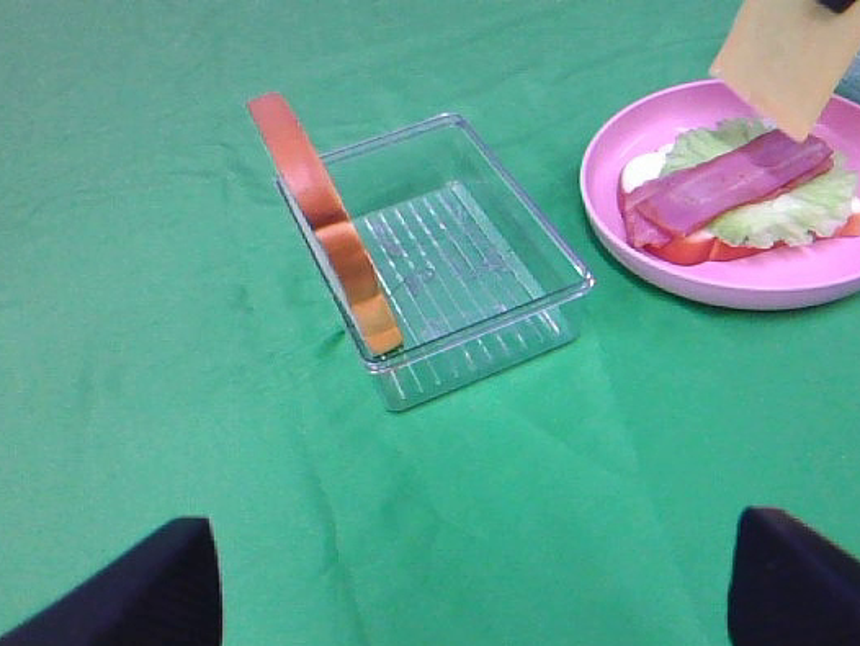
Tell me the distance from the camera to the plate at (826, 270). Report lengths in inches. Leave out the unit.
19

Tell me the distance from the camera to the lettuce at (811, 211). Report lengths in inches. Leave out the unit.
19

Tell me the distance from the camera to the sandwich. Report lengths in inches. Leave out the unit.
19

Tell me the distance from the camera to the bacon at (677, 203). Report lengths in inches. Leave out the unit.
19

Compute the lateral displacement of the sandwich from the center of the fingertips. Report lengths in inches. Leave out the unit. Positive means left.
-6

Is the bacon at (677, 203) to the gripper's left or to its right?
right

